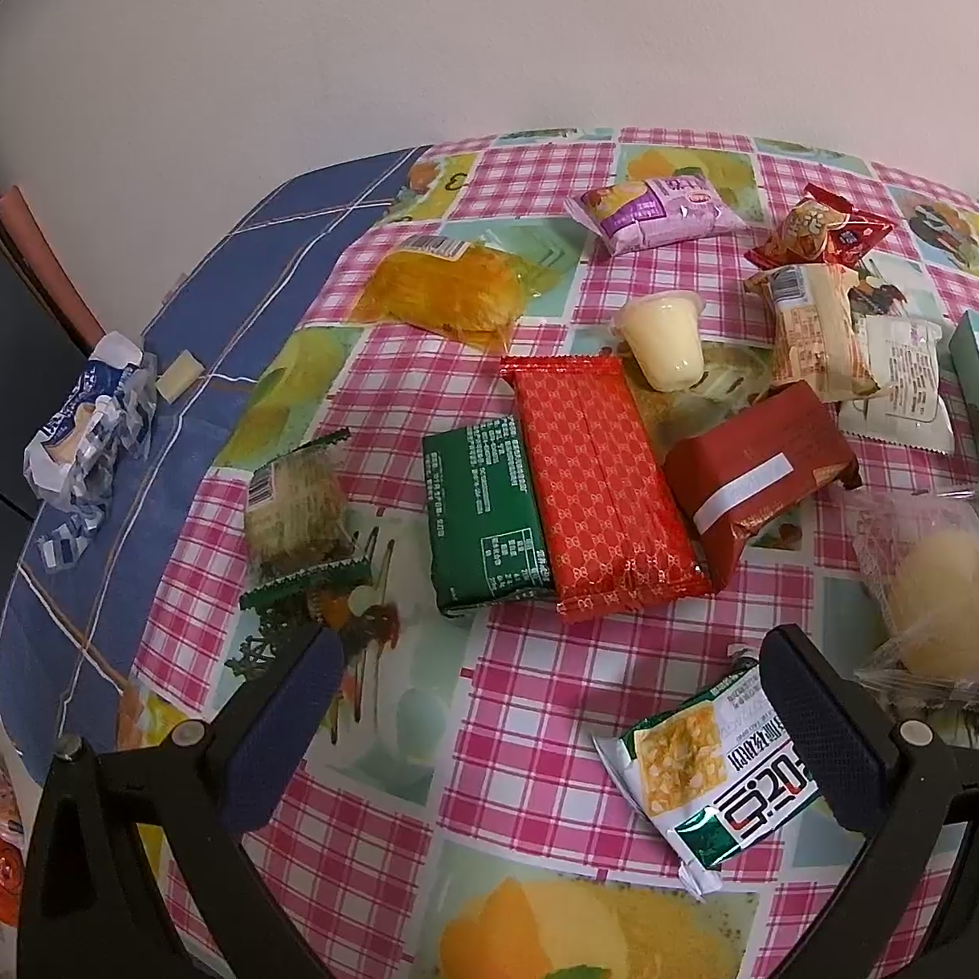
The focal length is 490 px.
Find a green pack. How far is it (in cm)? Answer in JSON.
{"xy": [481, 519], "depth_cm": 17.9}
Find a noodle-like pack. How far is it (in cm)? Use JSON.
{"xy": [297, 510], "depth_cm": 19.6}
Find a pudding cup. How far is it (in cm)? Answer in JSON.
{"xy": [668, 332], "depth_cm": 20.7}
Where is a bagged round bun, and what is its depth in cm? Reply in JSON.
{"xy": [940, 594], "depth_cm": 12.9}
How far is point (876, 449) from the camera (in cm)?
19.7
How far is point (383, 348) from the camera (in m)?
0.275
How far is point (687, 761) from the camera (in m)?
0.127
